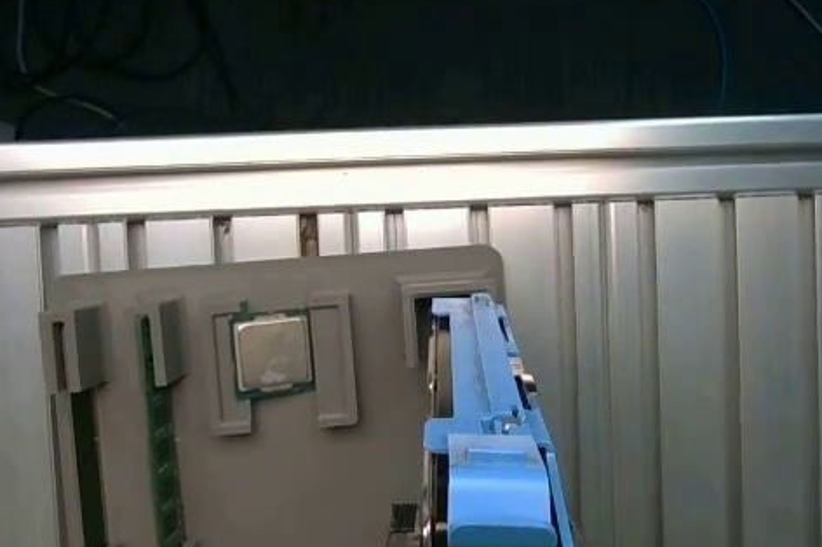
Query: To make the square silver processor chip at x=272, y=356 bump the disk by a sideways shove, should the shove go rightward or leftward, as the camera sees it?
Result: rightward
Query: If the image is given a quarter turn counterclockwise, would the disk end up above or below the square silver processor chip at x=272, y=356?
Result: above
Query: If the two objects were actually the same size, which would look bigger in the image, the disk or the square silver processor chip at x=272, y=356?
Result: the disk
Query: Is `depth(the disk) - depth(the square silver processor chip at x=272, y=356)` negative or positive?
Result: negative
